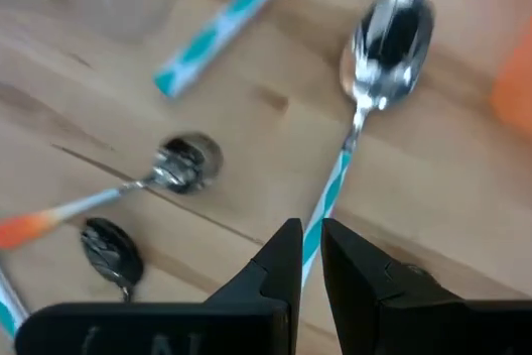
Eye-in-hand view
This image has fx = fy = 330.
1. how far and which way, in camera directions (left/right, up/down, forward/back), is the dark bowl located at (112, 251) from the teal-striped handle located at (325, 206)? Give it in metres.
left: 0.125, down: 0.027, forward: 0.000
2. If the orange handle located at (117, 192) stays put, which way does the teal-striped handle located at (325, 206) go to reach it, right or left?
left
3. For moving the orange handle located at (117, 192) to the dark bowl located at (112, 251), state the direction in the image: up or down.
down
